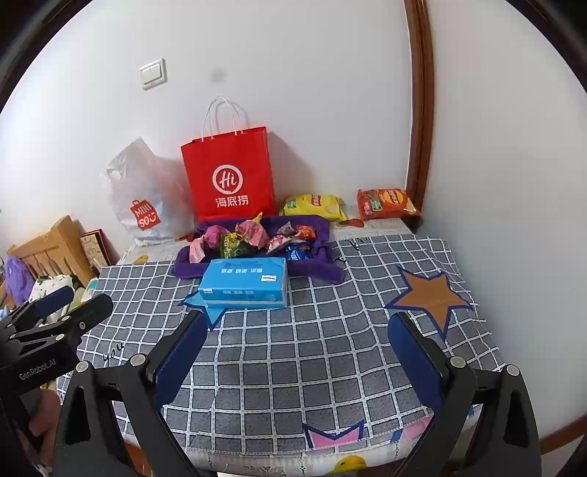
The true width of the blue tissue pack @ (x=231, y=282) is 9.2 cm.
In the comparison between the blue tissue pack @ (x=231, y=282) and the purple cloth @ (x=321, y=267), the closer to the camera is the blue tissue pack.
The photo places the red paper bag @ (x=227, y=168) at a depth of 53.5 cm.
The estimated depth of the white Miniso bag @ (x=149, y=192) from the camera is 50.1 cm.
